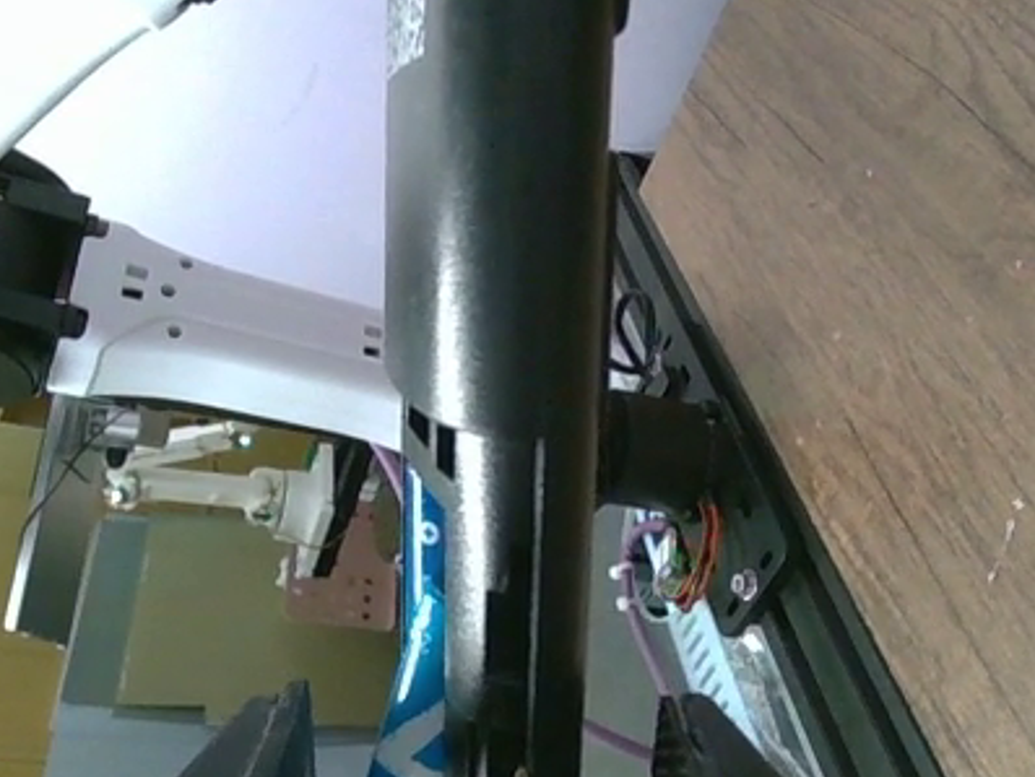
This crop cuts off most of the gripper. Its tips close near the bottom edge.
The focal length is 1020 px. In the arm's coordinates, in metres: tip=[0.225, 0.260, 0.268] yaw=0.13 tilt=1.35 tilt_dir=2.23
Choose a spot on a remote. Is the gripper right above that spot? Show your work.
Remote: pixel (503, 154)
Where the gripper would land: (526, 753)
Gap right in the image ≈ 0.045 m, ignoring height (the point only appears left of the landing spot because of the viewpoint)
Gap up in the image ≈ 0.027 m
Image right, in the arm's axes = (cos(yaw), sin(yaw)) = (cos(0.13), sin(0.13)) = (0.992, 0.130)
Image up, in the arm's axes = (-sin(yaw), cos(yaw)) = (-0.130, 0.992)
Move = gap right × image right + gap up × image up = 0.045 × (0.992, 0.130) + 0.027 × (-0.130, 0.992) = (0.041, 0.033) m
Goal = tip + move = (0.225, 0.260) + (0.041, 0.033) = (0.266, 0.293) m
Distance to move = √(0.041² + 0.033²) = 0.053 m
Lined up (within 0.02 m)? 0.053 ≥ 0.02, so no
